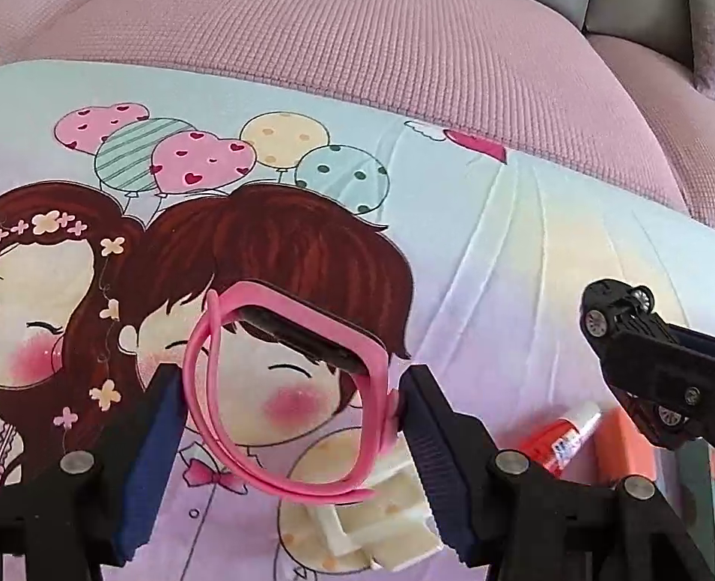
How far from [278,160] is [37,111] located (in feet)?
0.604

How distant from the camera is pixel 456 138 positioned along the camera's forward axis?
12.84 inches

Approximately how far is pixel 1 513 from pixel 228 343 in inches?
5.63

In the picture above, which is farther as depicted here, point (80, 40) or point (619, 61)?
point (619, 61)

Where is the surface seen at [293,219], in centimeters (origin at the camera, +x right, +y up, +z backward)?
(-3.4, 3.7, -23.9)

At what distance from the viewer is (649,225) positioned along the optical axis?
31.7 cm

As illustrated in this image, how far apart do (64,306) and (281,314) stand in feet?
0.436

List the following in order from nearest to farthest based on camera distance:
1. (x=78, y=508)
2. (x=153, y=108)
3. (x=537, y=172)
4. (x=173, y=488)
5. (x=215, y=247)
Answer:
(x=78, y=508), (x=173, y=488), (x=215, y=247), (x=153, y=108), (x=537, y=172)

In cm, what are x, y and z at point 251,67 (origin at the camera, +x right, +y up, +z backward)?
(-8.4, 18.6, -34.4)

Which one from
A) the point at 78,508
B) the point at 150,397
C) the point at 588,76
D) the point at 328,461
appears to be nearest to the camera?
the point at 78,508

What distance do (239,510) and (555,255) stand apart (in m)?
0.228

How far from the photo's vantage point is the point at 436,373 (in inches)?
8.32

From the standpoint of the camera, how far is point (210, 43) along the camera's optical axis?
355 millimetres

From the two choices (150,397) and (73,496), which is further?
(150,397)

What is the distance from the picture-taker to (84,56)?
0.327 metres

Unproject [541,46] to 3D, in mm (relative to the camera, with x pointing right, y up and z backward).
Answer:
(245, 300, -492)

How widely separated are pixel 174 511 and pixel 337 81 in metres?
0.330

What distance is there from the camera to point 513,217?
11.06 inches

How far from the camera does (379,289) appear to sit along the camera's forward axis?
229 millimetres

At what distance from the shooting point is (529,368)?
0.732ft

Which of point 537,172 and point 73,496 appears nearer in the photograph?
point 73,496

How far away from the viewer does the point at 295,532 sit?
164mm

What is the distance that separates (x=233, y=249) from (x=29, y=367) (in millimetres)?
115
